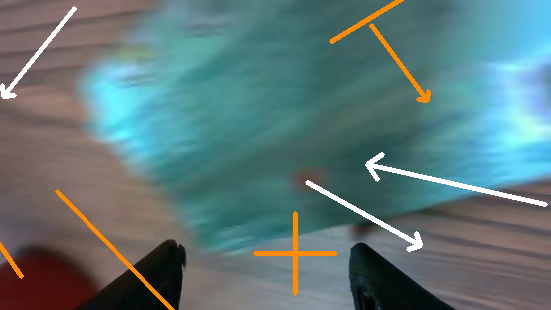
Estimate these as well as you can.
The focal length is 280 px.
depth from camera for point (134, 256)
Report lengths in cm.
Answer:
It's roughly 13.8 centimeters from the lens.
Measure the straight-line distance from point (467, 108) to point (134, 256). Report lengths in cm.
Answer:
Best guess: 15.1 centimeters.
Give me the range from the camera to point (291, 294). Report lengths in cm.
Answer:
Somewhere near 12.6 centimeters.
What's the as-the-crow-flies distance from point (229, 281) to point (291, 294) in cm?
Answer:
About 2.9 centimeters, straight-line.
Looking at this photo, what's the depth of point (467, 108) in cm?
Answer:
7.4 centimeters, roughly.
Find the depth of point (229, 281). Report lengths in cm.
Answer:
Depth: 13.1 centimeters.
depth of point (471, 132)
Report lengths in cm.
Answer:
It's about 7.7 centimeters away.
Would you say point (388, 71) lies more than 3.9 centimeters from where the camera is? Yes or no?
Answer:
Yes.
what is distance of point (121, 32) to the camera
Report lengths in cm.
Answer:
I'd estimate 8.6 centimeters.
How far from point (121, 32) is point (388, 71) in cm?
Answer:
My estimate is 7.9 centimeters.
